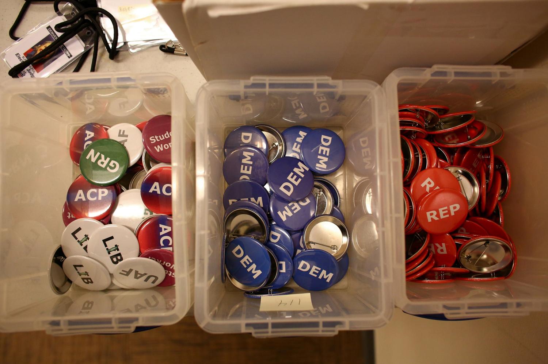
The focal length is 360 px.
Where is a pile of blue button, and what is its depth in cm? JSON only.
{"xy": [281, 210], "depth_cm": 42.0}
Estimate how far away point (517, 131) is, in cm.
40.8
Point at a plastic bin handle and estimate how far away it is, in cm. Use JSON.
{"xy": [471, 68], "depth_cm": 35.9}
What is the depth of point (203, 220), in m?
0.348
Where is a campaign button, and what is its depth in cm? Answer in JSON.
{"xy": [112, 246], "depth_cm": 40.1}
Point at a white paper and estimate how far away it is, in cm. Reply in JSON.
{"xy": [286, 302], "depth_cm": 36.6}
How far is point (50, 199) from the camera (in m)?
0.427
